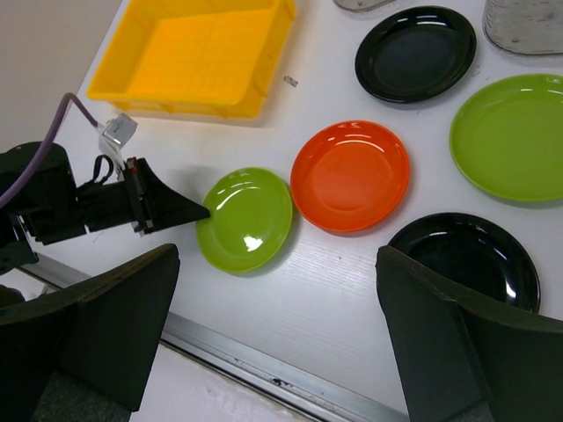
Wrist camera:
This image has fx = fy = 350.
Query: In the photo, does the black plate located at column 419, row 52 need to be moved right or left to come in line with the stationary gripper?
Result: left
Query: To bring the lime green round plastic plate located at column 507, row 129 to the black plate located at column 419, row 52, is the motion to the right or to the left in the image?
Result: left
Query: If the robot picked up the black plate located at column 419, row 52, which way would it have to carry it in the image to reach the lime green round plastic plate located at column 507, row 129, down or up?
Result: down
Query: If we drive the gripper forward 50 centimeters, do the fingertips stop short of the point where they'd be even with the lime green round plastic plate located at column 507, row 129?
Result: no
